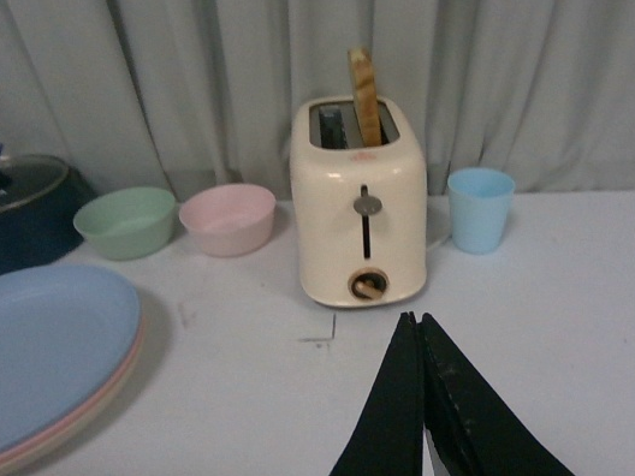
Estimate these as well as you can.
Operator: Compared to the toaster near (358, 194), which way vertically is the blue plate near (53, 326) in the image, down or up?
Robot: Down
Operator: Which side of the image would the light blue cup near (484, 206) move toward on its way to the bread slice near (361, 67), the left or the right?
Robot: Left
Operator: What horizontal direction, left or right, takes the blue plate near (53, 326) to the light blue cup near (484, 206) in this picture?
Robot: Right
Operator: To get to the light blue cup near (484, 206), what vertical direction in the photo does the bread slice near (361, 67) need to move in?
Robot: Down
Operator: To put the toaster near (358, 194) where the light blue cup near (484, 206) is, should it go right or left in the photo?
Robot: Right
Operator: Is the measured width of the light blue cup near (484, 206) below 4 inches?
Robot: Yep
